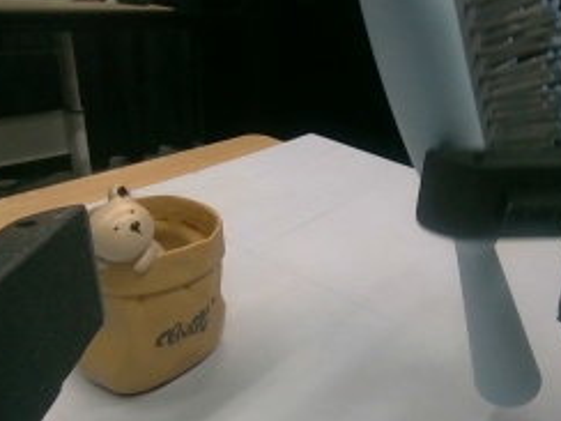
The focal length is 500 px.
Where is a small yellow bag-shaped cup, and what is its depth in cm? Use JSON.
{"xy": [157, 297], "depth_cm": 23.2}
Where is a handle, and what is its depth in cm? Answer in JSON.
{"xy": [495, 337], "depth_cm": 20.3}
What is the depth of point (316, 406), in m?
0.259
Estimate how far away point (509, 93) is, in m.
0.126
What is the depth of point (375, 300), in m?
0.349
